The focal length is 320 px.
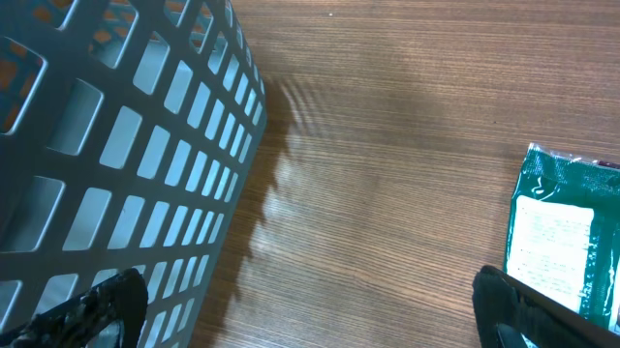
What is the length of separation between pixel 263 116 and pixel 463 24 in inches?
8.93

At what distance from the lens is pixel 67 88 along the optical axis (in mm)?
124

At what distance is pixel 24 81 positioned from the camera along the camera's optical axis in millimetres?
354

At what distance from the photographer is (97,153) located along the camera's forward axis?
0.144 metres

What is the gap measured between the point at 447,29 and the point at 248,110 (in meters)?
0.220

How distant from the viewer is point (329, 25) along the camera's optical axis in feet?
1.162

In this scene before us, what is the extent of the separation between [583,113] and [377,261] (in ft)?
0.736

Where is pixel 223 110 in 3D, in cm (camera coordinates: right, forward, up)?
(-7.1, 25.2, 5.2)

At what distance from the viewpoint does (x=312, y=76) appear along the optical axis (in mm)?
343

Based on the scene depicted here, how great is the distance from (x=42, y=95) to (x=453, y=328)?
0.994ft

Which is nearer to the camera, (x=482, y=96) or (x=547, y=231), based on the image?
(x=547, y=231)

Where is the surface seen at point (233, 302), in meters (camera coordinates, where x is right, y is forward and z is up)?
(-0.075, 0.302, -0.123)

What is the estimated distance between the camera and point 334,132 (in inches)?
12.65

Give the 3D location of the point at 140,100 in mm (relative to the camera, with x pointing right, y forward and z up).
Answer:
(-88, 162, 39)

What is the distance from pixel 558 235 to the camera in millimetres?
246

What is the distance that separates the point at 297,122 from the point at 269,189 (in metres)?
0.077

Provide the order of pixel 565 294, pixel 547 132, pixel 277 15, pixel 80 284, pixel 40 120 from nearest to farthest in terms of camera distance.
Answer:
pixel 40 120
pixel 80 284
pixel 565 294
pixel 547 132
pixel 277 15

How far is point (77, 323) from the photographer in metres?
0.065

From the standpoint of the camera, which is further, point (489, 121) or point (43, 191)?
point (43, 191)

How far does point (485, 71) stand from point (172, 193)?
0.300m

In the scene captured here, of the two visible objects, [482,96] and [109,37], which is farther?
[109,37]

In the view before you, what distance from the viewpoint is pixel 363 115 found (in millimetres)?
319

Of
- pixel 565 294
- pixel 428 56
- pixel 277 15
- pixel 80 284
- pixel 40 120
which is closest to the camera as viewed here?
pixel 40 120
